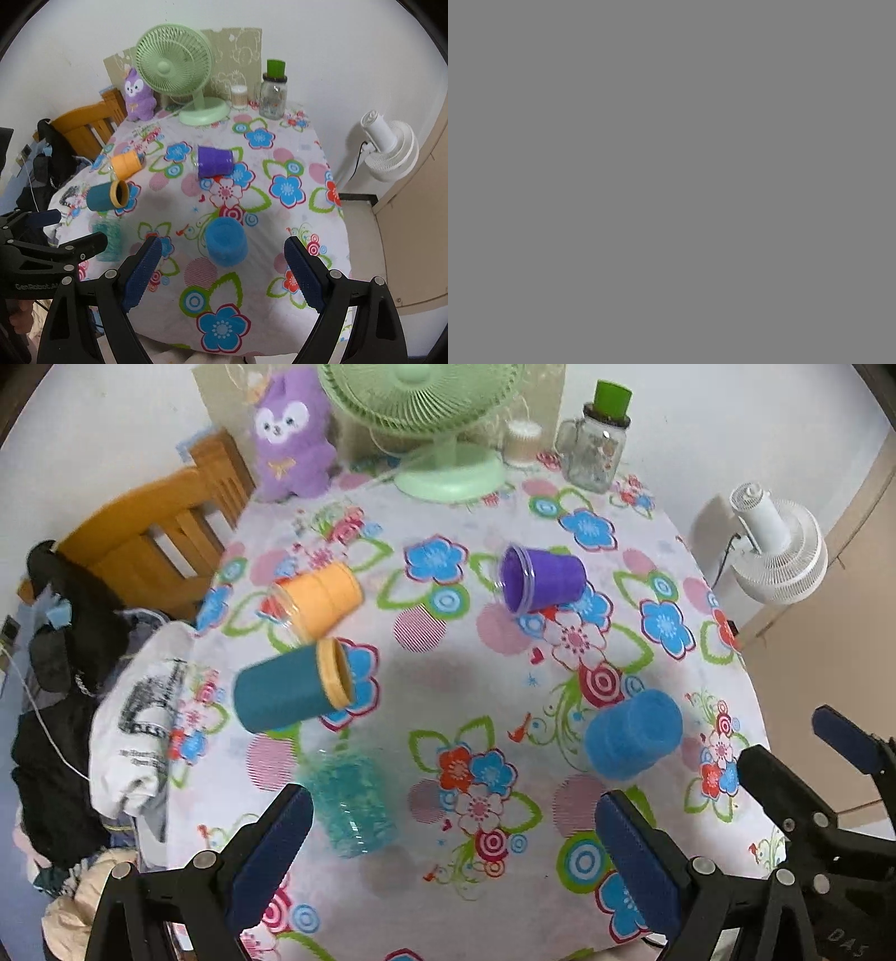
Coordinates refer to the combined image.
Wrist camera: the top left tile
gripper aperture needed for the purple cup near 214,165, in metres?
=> 0.073 m
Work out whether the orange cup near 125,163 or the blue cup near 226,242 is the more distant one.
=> the orange cup
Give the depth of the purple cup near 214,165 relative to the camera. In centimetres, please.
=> 34.0 cm
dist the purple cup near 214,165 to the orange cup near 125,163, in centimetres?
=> 22.3 cm
